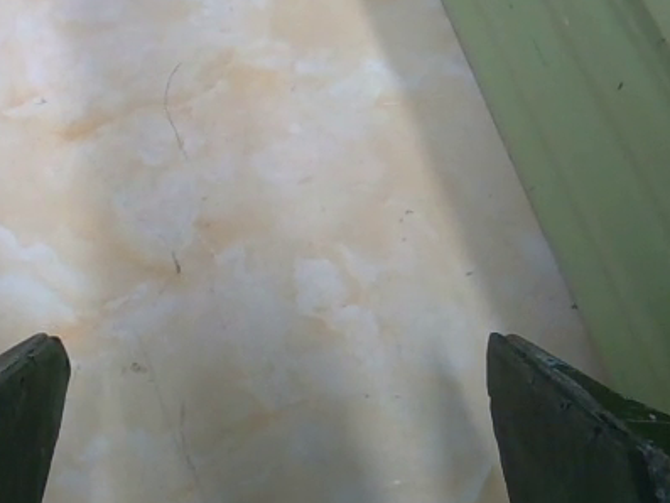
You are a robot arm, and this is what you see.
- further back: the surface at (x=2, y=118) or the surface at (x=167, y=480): surface at (x=2, y=118)
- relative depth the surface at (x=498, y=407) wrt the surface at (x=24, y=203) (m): -0.068
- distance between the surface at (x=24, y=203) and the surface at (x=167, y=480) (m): 0.095
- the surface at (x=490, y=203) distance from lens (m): 0.217
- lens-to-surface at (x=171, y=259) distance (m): 0.206
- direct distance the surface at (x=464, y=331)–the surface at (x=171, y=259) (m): 0.084
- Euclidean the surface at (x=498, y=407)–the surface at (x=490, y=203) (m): 0.086
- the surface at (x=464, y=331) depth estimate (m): 0.198
